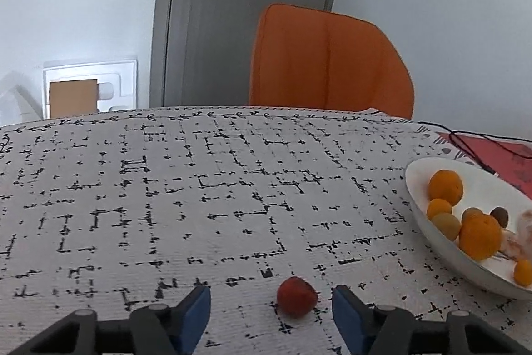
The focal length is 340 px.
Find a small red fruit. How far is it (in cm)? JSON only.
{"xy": [296, 296], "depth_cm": 18.9}
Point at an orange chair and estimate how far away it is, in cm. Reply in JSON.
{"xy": [331, 58], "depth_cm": 75.9}
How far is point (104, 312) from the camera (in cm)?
16.9
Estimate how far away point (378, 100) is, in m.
0.81
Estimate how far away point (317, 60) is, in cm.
72.9
